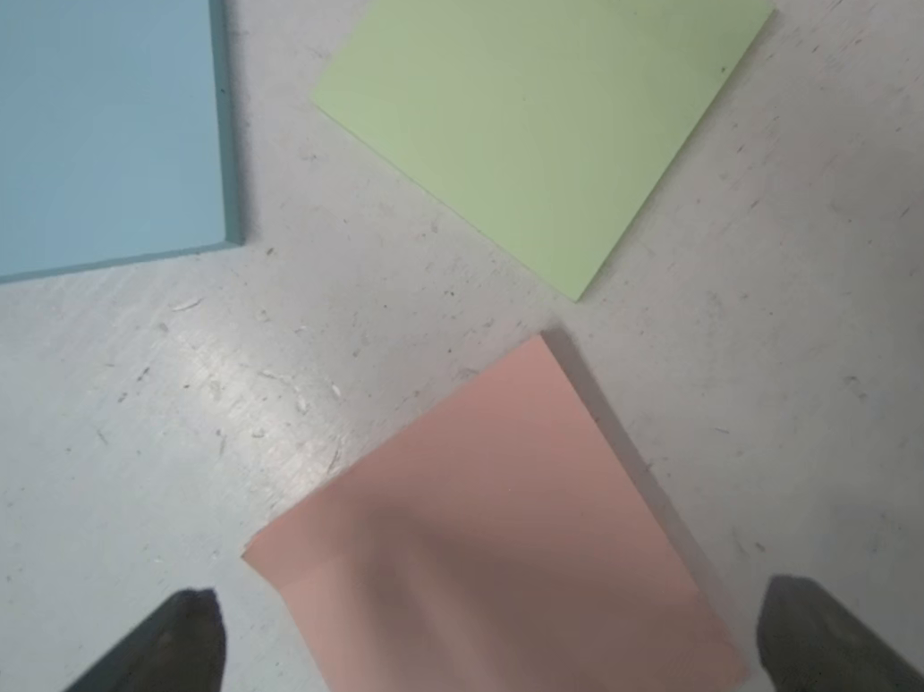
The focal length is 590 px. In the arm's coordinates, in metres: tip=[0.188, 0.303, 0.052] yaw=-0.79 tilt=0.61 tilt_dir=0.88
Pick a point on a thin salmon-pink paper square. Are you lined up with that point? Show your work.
Thin salmon-pink paper square: at (478, 493)
Spot straight below the gripper: (469, 537)
Error right in the image: about 0.001 m
Error up in the image: about 0.008 m
Image right, in the arm's axes = (cos(yaw), sin(yaw)) = (cos(-0.79), sin(-0.79)) = (0.704, -0.710)
Image up, in the arm's axes = (-sin(yaw), cos(yaw)) = (0.710, 0.704)
Move = error right * image right + error up * image up = 0.001 * (0.704, -0.710) + 0.008 * (0.710, 0.704) = (0.006, 0.005) m
Target = tip + move = (0.188, 0.303) + (0.006, 0.005) = (0.194, 0.308) m
Distance to move = sqrt(0.006^2 + 0.005^2) = 0.008 m
Lined up (within 0.02 m)? 0.008 < 0.02, so yes
